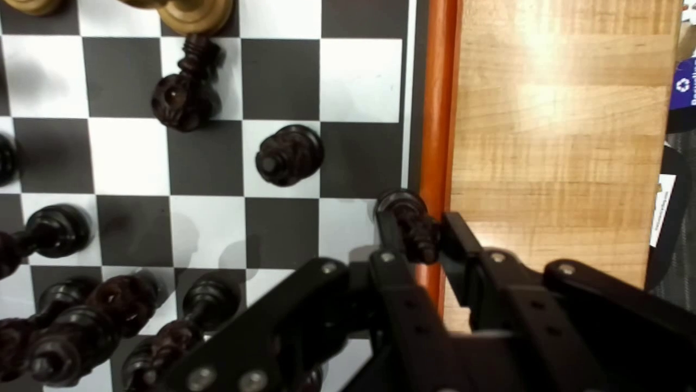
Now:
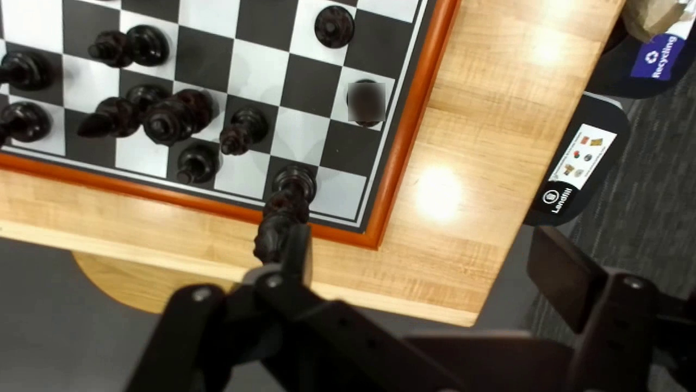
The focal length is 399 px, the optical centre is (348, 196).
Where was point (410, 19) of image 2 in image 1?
[395, 119]
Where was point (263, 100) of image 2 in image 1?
[223, 265]
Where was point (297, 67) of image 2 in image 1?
[259, 213]
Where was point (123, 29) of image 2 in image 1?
[25, 217]
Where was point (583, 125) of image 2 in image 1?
hidden
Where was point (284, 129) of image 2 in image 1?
[259, 298]
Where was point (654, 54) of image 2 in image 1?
[685, 82]
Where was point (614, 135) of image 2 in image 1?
[673, 177]
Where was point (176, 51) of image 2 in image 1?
[98, 228]
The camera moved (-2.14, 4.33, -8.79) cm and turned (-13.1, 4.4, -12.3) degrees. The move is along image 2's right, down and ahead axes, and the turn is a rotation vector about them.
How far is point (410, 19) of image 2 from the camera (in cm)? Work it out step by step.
In image 1: (395, 119)
Lens distortion: small
Without the rotation = (395, 119) rotated by (13.1, -4.4, 12.3) degrees = (393, 30)
Disparity in x = 393 - 410 = -17 px
Pixels from centre = 393 - 348 = 45 px
Depth = (focal length * move right - pixels from centre * move ahead) / disparity = (399 * (-2.14) - 45 * (-8.79)) / (-17) = (-853.86 - (-395.55)) / (-17) = -458.31 / (-17) = 27.0 cm
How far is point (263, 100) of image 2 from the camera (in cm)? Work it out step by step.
In image 1: (223, 265)
Lens distortion: small
Without the rotation = (223, 265) rotated by (13.1, -4.4, 12.3) degrees = (187, 142)
Disparity in x = 187 - 263 = -76 px
Pixels from centre = 187 - 348 = -161 px
Depth = (focal length * move right - pixels from centre * move ahead) / disparity = (399 * (-2.14) - (-161) * (-8.79)) / (-76) = (-853.86 - 1415.19) / (-76) = -2269.05 / (-76) = 29.9 cm
